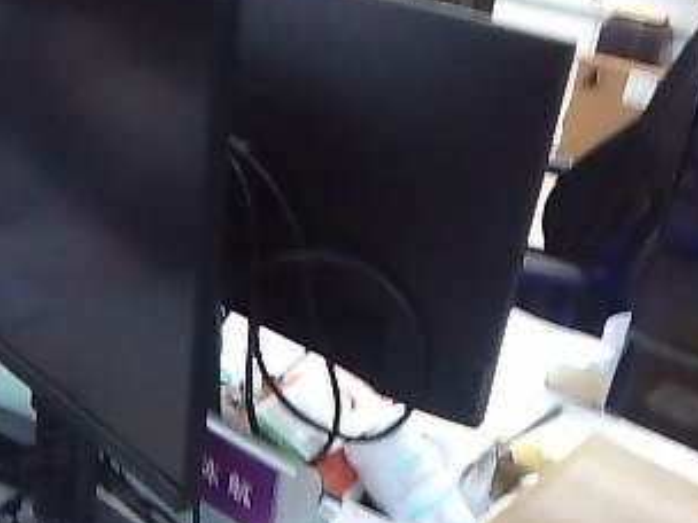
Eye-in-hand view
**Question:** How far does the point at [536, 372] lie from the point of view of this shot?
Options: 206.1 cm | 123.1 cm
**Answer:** 123.1 cm

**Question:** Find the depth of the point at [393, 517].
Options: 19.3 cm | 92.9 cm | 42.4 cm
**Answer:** 92.9 cm

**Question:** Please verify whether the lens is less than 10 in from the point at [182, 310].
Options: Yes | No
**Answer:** No

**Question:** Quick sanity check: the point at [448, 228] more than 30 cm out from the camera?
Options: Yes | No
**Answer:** Yes

